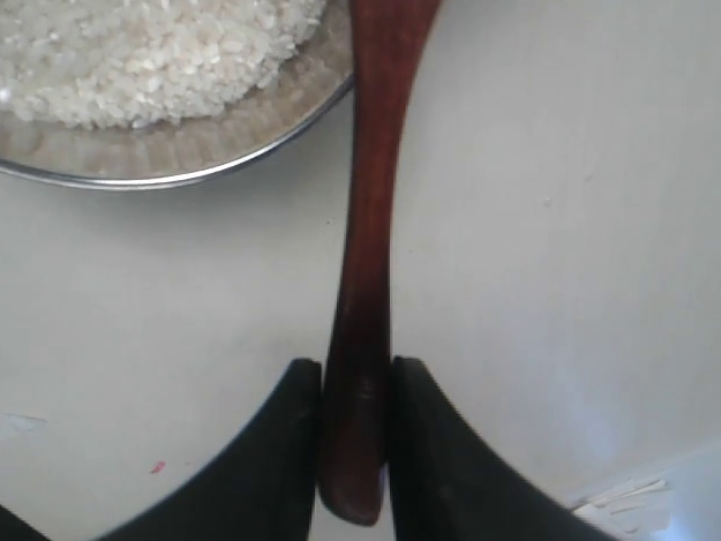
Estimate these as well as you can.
Operator: Give the 3D distance separating the point at (193, 209) and the point at (419, 111). Use centimetres. Digits only.
Robot: 10.3
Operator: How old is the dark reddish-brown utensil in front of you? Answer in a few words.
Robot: Can't tell from the photo
Operator: What is the distance between the camera and the spoon located at (369, 226) (centimetres)? Digits only.
Robot: 10.1
Operator: Could you tell me how far apart the point at (397, 115) and the spoon located at (369, 226) really are (centimetres)? Digits only.
Robot: 2.0
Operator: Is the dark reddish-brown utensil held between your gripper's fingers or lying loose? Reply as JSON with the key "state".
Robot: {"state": "held between the fingers"}
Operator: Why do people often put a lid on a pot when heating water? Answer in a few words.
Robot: So it boils faster
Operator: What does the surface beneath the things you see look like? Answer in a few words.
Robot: A plain, pale off-white surface
Operator: Which is farther out, the point at (470, 413) or the point at (397, 115)?
Robot: point at (470, 413)
